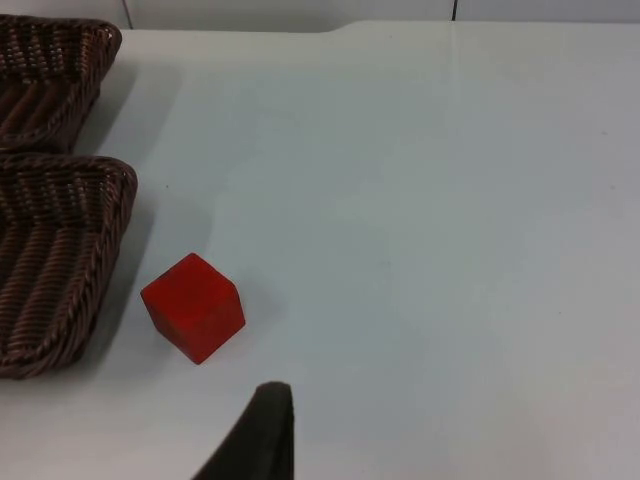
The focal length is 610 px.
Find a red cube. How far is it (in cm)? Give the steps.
Location: (192, 304)
Endpoints: (165, 272), (225, 341)
Span in pixels = sqrt((225 - 165)**2 + (341 - 272)**2) = 91 px
Real span ~ 6.6 cm
Depth = focal length * real span / span in pixels = 610 * 6.6 / 91 = 44.2 cm
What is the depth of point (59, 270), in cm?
48.4
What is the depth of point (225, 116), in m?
0.624
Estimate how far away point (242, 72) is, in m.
0.672
